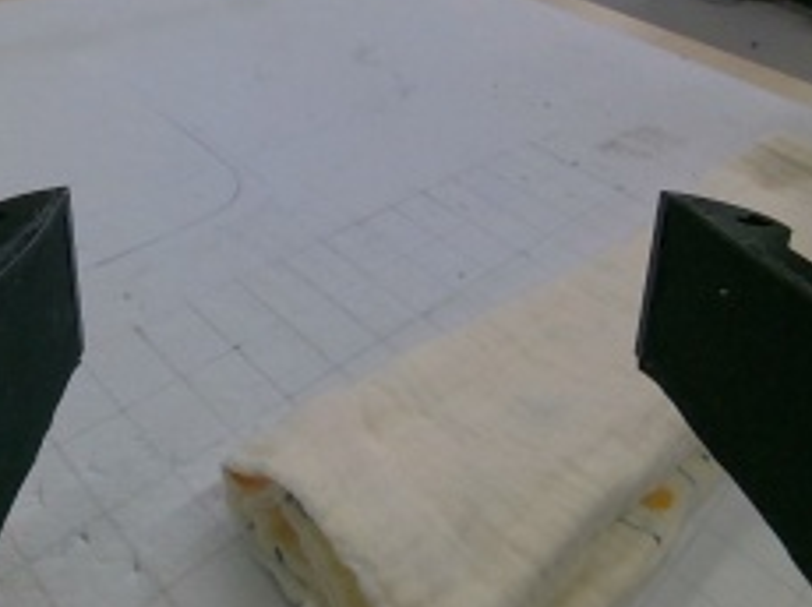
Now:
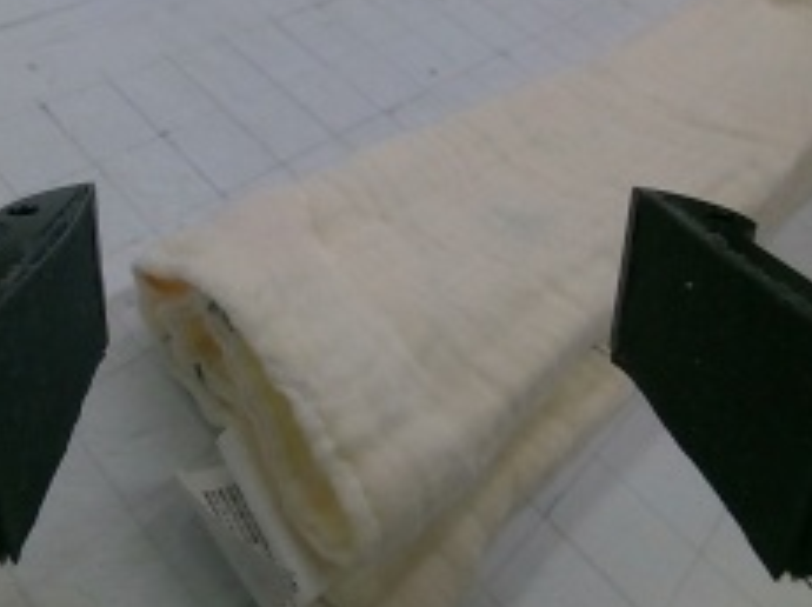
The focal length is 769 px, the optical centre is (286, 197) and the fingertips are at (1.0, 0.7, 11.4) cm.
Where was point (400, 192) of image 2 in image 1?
[437, 388]
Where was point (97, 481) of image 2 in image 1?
out of view
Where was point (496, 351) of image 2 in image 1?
[524, 526]
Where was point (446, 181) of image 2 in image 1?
[475, 377]
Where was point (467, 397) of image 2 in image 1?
[503, 566]
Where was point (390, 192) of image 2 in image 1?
[428, 389]
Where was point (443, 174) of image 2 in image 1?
[472, 371]
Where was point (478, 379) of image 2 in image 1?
[511, 551]
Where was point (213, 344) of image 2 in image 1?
[290, 529]
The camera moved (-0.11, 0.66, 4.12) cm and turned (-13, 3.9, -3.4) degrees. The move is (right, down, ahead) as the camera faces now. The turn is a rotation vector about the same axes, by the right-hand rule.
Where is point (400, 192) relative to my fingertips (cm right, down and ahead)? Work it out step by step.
In image 1: (437, 388)
Lens distortion: small
Corrected for the turn = (437, 388) rotated by (13, -3.9, 3.4) degrees = (373, 215)
Parallax in x = 373 − 400 = -27 px
Pixels from centre = 373 − 286 = 87 px
Depth = (focal length × move right − pixels from centre × move ahead) ÷ parallax = (769 × (-0.11) − 87 × 4.12) ÷ (-27) = (-84.59 − 358.44) ÷ (-27) = -443.03 ÷ (-27) = 16.4 cm
Right of the camera = (x − centre x) × depth ÷ focal length = (400 − 286) × 16.4 ÷ 769 = 2.4 cm
Down from the camera = (y − centre y) × depth ÷ focal length = (192 − 197) × 16.4 ÷ 769 = -0.1 cm
Offset = (right, down, depth) − fingertips = (2.4, -0.1, 16.4) − (1.0, 0.7, 11.4) = (1.4, -0.8, 5.0) cm
Would closing now pinch that exact spot? no
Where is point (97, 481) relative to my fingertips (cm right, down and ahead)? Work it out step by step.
In image 1: out of view, so can't triangulate
Depth by eye ≈ 13.2 cm
Right of the camera = (x − centre x) × depth ÷ focal length = (97 − 286) × 13.2 ÷ 769 = -3.2 cm
Down from the camera = (y − centre y) × depth ÷ focal length = (481 − 197) × 13.2 ÷ 769 = 4.9 cm
Offset = (right, down, depth) − fingertips = (-3.2, 4.9, 13.2) − (1.0, 0.7, 11.4) = (-4.2, 4.2, 1.8) cm
Would closing now pinch that exact spot? no
